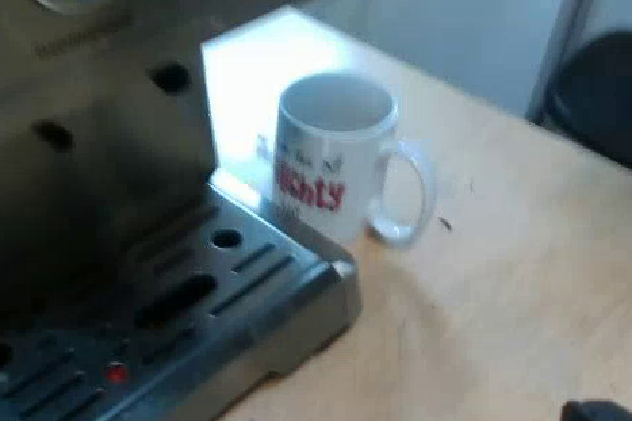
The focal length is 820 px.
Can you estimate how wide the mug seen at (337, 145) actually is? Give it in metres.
0.102
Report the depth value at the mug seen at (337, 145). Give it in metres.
0.513
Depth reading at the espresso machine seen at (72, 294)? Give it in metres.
0.454
